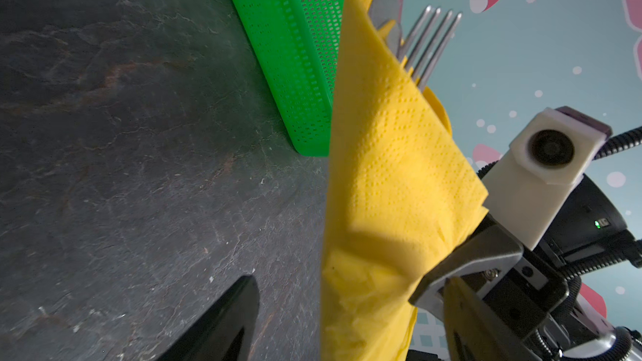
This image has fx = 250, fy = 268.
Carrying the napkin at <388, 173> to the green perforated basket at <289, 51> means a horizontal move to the left in the frame.
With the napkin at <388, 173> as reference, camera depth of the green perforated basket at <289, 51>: farther.
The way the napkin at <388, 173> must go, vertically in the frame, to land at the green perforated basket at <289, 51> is up.
